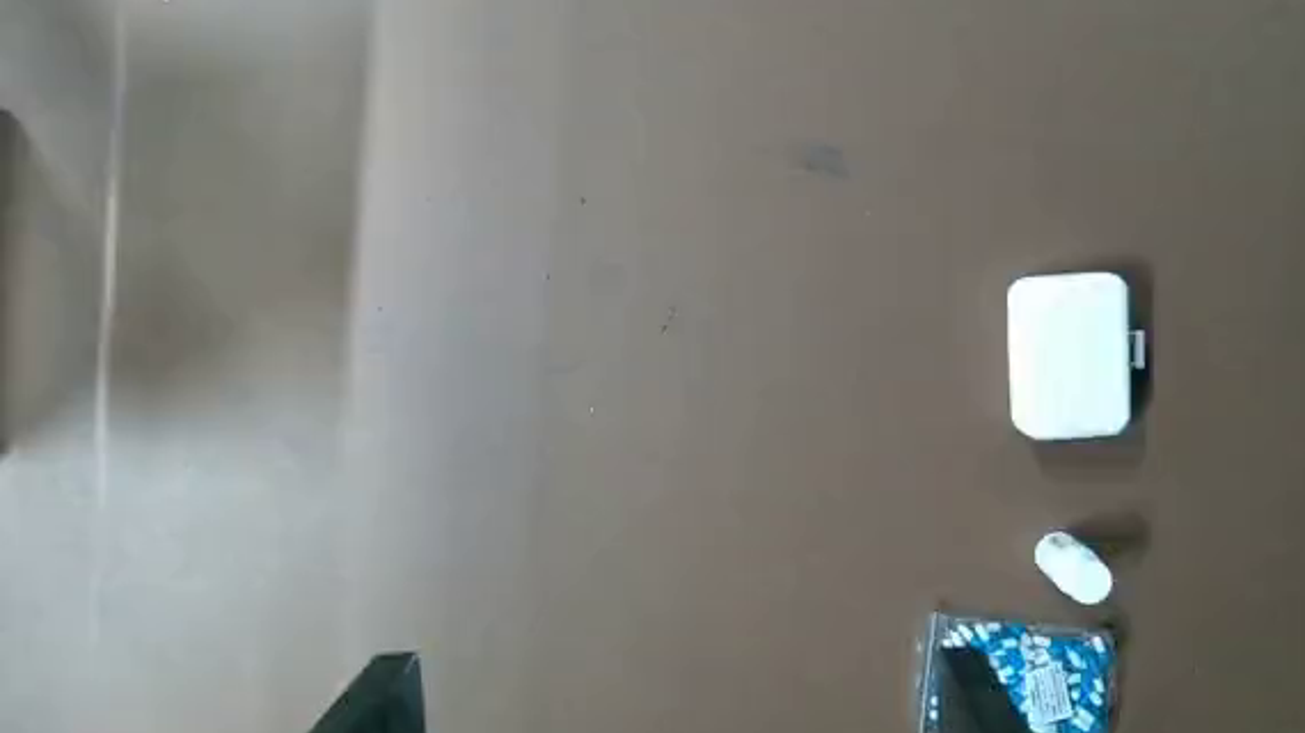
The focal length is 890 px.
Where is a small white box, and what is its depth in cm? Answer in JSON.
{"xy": [1070, 342], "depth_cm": 57.3}
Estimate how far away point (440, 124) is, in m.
0.585
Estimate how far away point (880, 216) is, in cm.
59.8
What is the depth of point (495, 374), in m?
0.602
